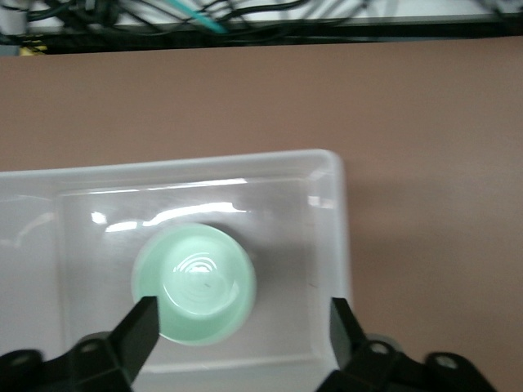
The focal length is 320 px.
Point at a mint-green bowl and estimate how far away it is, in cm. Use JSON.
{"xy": [198, 271], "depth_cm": 36.5}
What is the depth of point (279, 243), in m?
0.366
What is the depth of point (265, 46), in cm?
37.1
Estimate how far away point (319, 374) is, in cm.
36.5
